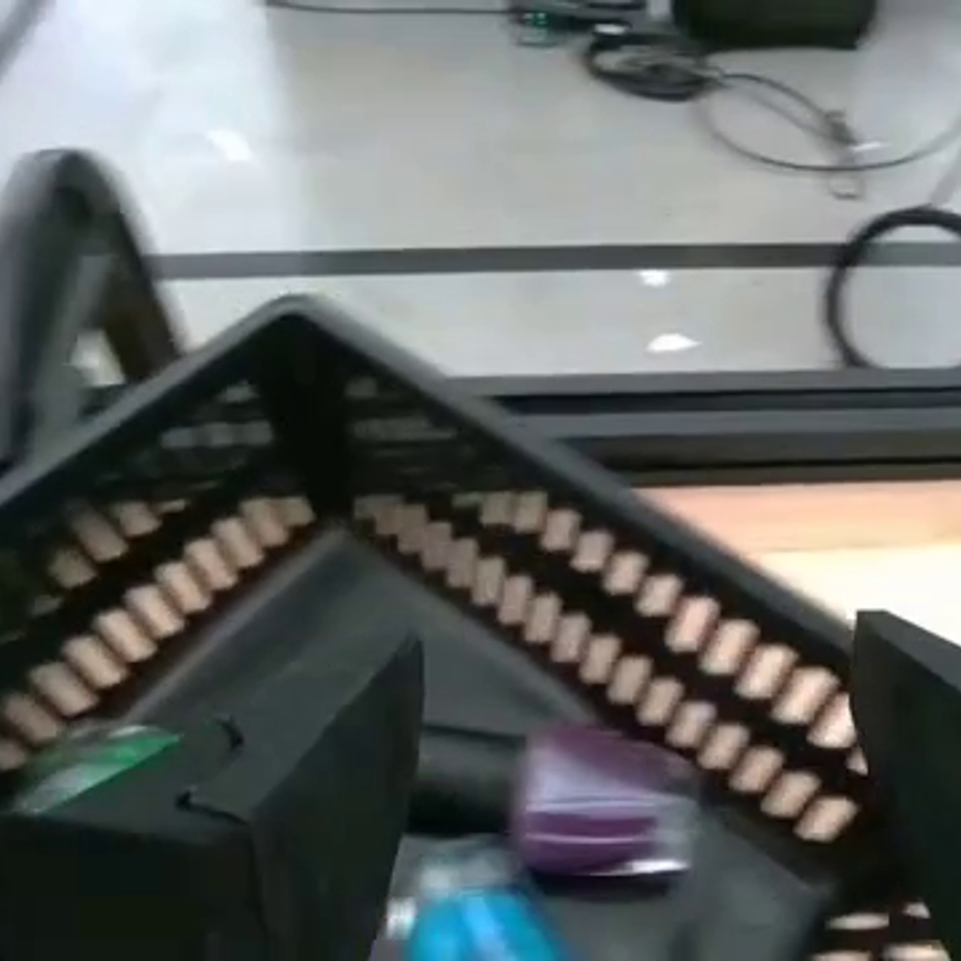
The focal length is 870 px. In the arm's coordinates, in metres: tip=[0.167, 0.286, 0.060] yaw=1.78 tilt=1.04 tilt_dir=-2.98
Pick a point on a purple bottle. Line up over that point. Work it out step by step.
Purple bottle: at (601, 799)
Where the gripper would land: (595, 777)
Gap right in the image ≈ 0.001 m
Gap up in the image ≈ -0.004 m
Image right, in the arm's axes = (cos(yaw), sin(yaw)) = (cos(1.78), sin(1.78)) = (-0.208, 0.978)
Image up, in the arm's axes = (-sin(yaw), cos(yaw)) = (-0.978, -0.208)
Move = gap right × image right + gap up × image up = 0.001 × (-0.208, 0.978) + (-0.004) × (-0.978, -0.208) = (0.004, 0.002) m
Goal = tip + move = (0.167, 0.286) + (0.004, 0.002) = (0.171, 0.288) m
Distance to move = √(0.004² + 0.002²) = 0.004 m
Already lined up (within 0.02 m)? 0.004 < 0.02, so yes
